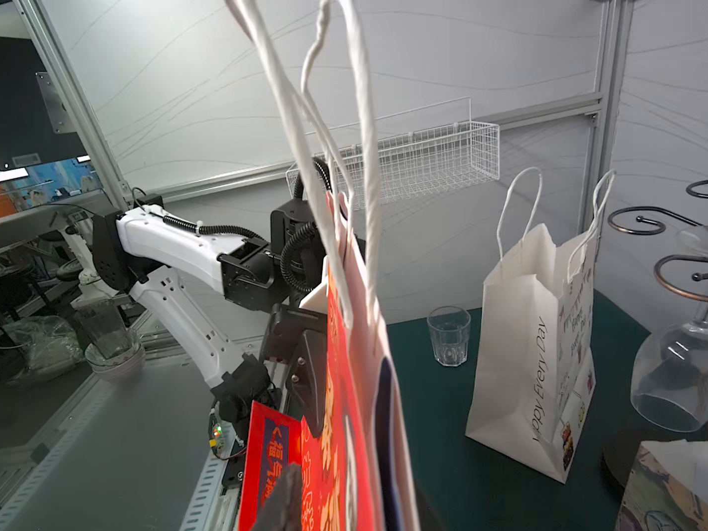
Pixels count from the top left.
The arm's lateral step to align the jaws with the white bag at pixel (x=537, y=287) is 9 inches right.
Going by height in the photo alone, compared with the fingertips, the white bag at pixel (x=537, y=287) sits higher.
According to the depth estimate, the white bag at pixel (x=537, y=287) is 16 inches from the camera.
